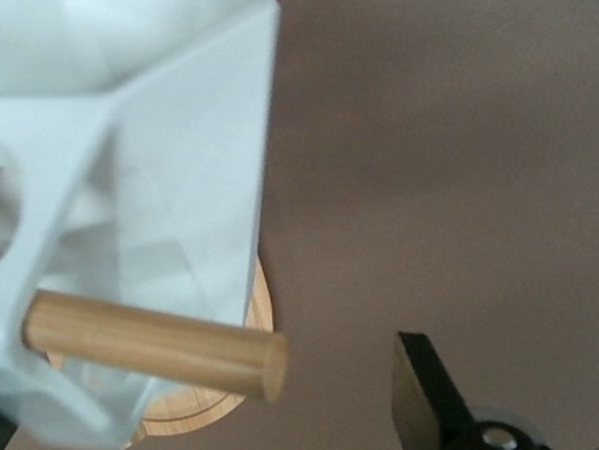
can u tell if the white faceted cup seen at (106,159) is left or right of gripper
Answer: left
